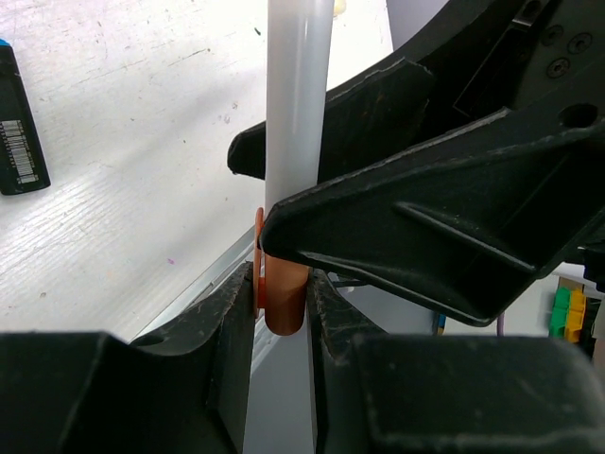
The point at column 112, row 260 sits 25.5 cm from the camera.
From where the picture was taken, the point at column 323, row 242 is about 9.4 cm away.
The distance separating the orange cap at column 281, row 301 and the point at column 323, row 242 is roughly 3.2 cm.
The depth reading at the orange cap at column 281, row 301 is 11.8 cm.
